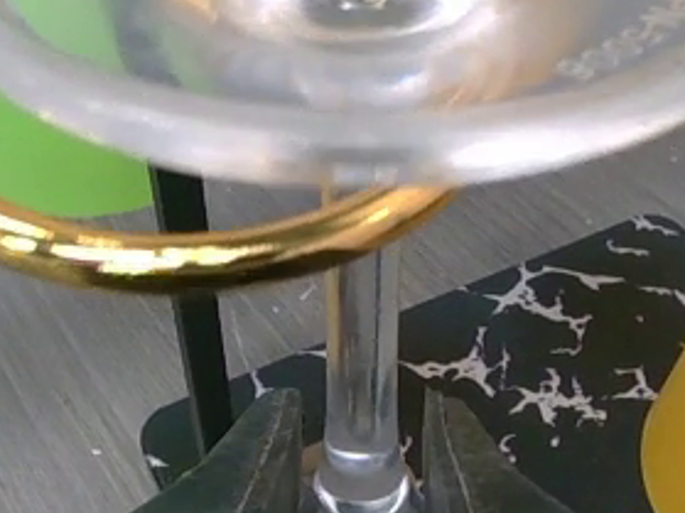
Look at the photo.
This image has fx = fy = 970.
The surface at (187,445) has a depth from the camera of 373 mm.
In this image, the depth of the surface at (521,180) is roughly 500 mm.
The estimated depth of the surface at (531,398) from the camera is 380 mm.
